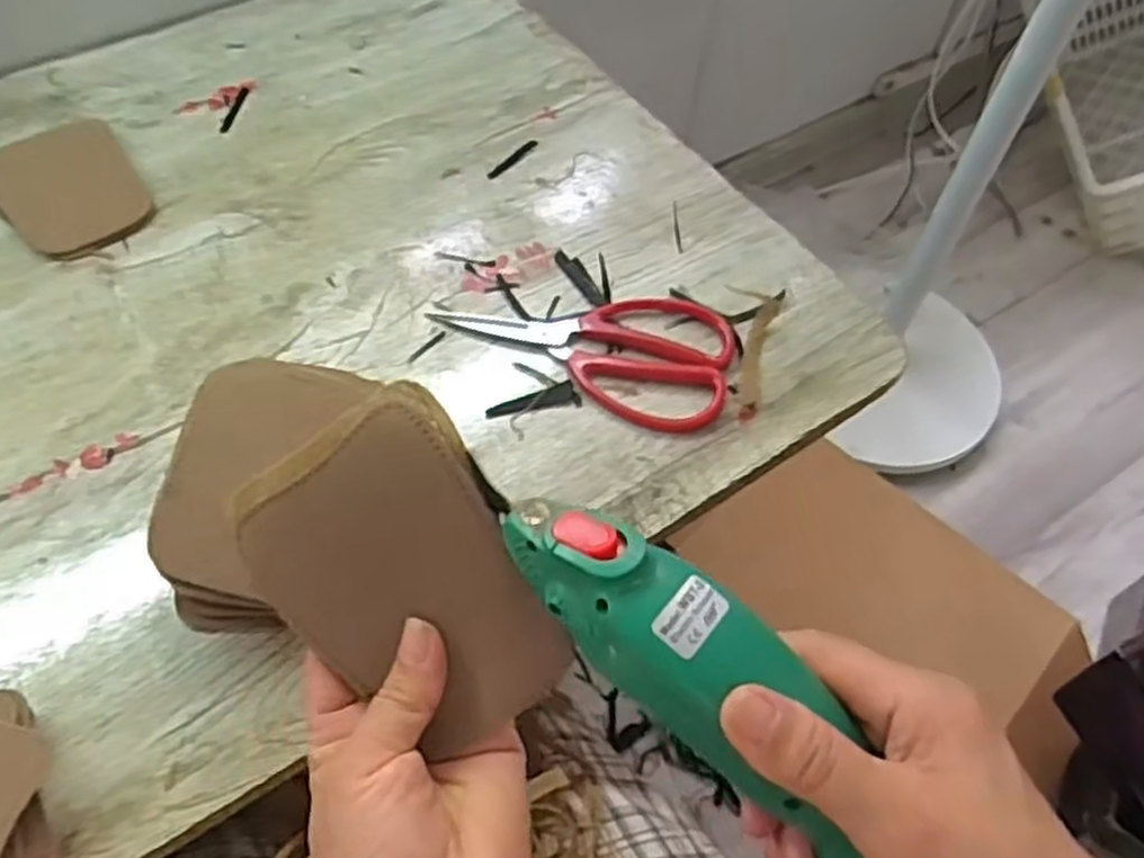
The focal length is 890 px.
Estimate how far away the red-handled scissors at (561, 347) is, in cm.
56.8
